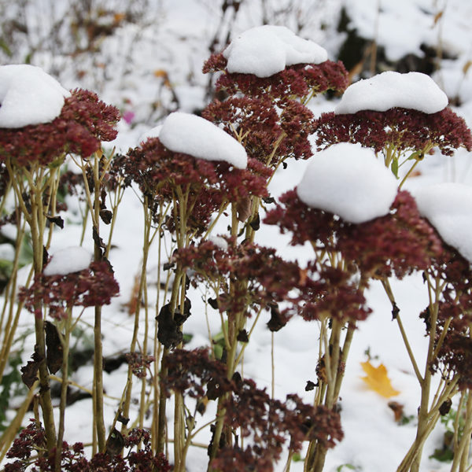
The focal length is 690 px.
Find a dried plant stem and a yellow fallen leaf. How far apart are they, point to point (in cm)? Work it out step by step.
Dried plant stem: at (38, 233), depth: about 47.2 cm
Yellow fallen leaf: at (378, 379), depth: about 74.3 cm
Offset across the image: about 33.0 cm
Depth offset = 74.3 - 47.2 = 27.1 cm
Distance = sqrt(offset across the image^2 + depth offset^2) = sqrt(33.0^2 + 27.1^2) = 42.7 cm
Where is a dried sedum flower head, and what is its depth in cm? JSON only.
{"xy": [363, 239], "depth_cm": 37.5}
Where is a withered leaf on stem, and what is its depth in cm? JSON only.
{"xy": [53, 348], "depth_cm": 48.7}
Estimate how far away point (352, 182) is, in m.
0.383
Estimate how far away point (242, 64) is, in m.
0.510
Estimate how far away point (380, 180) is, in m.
0.386
